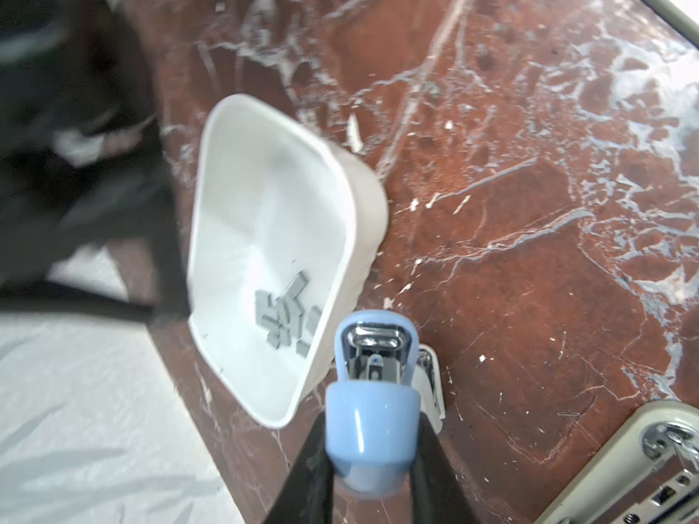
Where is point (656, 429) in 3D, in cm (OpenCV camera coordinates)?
(17.0, 8.7, 14.9)

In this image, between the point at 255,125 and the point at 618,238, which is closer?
the point at 618,238

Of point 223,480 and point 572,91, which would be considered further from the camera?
point 223,480

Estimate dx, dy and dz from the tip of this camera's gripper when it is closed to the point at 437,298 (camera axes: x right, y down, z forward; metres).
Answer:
(0.061, -0.025, 0.127)

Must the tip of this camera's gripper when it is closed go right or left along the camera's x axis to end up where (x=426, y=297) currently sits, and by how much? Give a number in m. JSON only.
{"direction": "right", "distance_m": 0.054}

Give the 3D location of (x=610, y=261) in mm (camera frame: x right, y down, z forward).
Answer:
(147, 0, 154)

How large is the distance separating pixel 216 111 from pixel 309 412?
0.30 metres

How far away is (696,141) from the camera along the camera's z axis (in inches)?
4.96

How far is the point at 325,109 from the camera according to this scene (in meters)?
0.25

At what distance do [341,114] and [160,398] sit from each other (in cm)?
59.8

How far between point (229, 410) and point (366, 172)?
16.31 inches

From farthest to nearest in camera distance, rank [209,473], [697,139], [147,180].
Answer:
[209,473] > [697,139] > [147,180]

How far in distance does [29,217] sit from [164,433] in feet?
2.06

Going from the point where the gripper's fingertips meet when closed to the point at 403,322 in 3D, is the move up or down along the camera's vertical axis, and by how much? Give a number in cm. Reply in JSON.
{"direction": "up", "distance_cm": 3.2}

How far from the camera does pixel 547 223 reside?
16.9 centimetres

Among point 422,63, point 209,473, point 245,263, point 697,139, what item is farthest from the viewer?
point 209,473

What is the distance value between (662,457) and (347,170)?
0.23m

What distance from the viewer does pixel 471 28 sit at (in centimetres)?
17.4

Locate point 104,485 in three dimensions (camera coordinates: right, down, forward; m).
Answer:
(-0.373, 0.320, 0.484)

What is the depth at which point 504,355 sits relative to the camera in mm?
199

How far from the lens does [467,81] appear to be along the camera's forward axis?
0.592 feet

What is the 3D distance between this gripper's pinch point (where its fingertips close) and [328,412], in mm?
25

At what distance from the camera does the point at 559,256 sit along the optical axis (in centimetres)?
16.8

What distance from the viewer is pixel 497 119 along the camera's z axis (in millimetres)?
174

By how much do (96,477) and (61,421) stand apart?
99 mm

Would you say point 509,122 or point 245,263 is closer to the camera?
point 509,122

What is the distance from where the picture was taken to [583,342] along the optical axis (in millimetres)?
169
